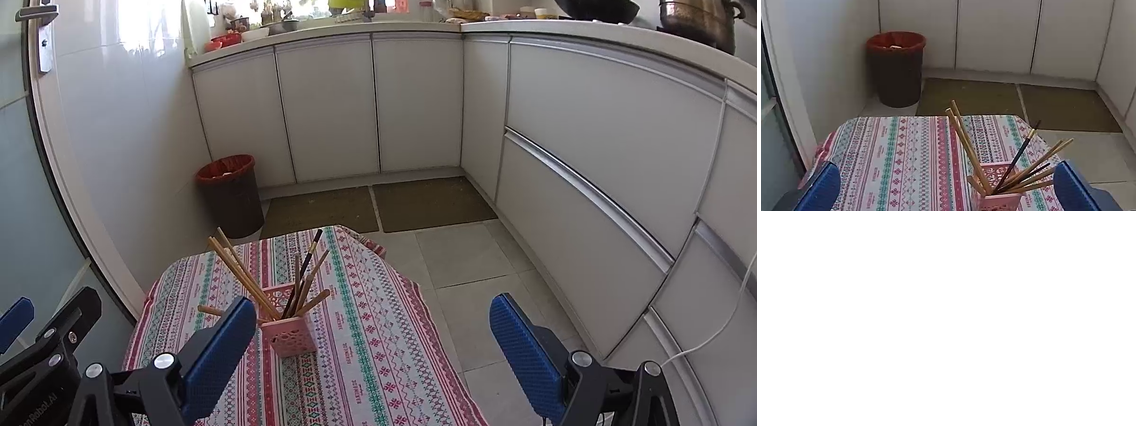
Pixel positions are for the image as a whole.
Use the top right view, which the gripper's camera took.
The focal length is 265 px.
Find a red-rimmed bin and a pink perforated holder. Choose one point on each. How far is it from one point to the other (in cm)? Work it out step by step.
Red-rimmed bin: at (896, 68), depth ≈ 112.4 cm
Pink perforated holder: at (996, 203), depth ≈ 39.6 cm
Gap across the image ≈ 41.2 cm
Depth gap = 112.4 − 39.6 = 72.8 cm
Straight-line distance = √(gap across the image² + depth gap²) = √(41.2² + 72.8²) = 83.6 cm
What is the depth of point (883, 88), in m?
1.205
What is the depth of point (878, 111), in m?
1.203
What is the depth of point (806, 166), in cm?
54.4
